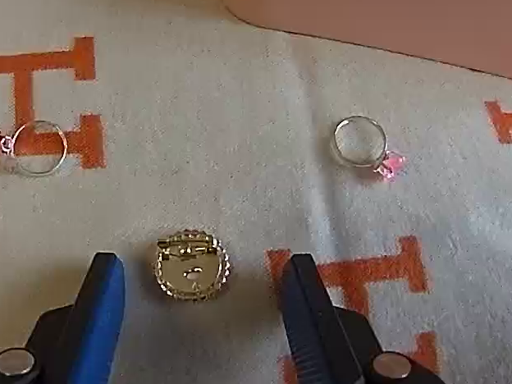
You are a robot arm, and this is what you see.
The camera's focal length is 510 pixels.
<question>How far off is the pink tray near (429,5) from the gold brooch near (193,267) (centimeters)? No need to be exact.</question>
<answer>10 centimeters.</answer>
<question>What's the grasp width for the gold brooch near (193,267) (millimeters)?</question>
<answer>20 millimeters.</answer>
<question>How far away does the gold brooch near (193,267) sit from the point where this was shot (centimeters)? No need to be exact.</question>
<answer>13 centimeters.</answer>
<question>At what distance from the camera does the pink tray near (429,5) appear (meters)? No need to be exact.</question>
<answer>0.13 meters.</answer>
